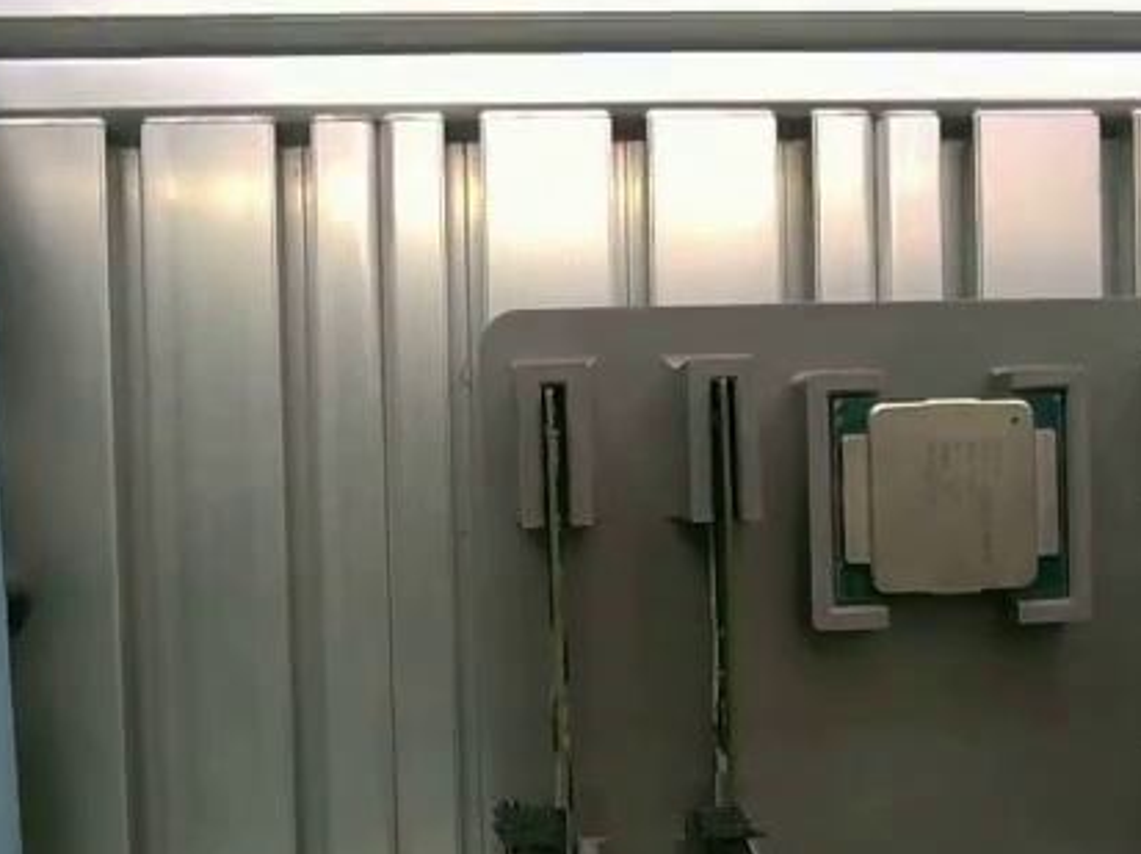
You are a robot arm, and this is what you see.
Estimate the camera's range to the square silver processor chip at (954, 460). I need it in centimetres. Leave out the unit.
24.2
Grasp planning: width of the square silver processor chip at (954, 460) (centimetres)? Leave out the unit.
3.8
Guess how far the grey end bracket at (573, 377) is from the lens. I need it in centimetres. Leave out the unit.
23.0
